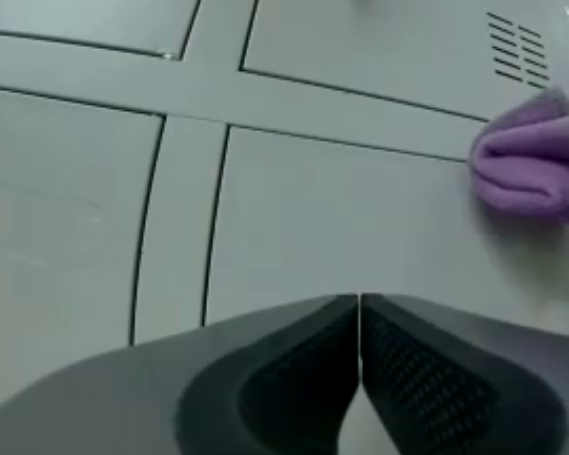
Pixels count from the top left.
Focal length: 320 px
Looking through the camera, the spot at pixel column 199, row 255 is about 6.0 in away.
Looking through the camera, the cloth @ column 530, row 163 is about 4.7 in away.
Looking through the camera, the spot at pixel column 131, row 116 is about 5.8 in away.
Looking through the camera, the spot at pixel column 329, row 329 is about 4.0 in away.
